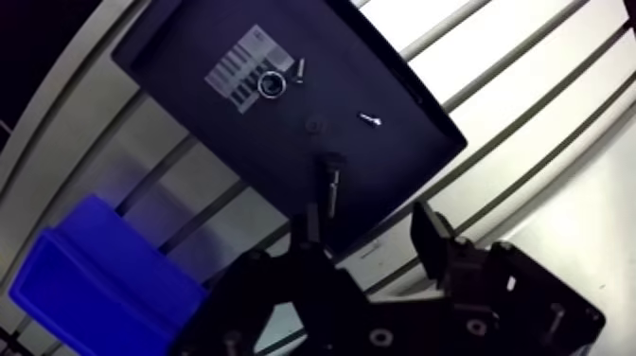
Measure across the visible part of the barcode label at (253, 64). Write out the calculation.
Physical size ≈ 5.0 cm
Edge pixels: (222, 96), (276, 42)
Size in pixels = sqrt((276 - 222)^2 + (96 - 42)^2) = 76 px
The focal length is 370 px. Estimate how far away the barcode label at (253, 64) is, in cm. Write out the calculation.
Depth = focal length * physical size / size in pixels = 370 * 5.0 / 76 = 24.3 cm
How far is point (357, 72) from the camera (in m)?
0.231
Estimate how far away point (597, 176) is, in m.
0.264
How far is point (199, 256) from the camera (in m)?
0.294
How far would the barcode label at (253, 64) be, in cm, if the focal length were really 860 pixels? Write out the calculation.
Depth = focal length * physical size / size in pixels = 860 * 5.0 / 76 = 56.6 cm
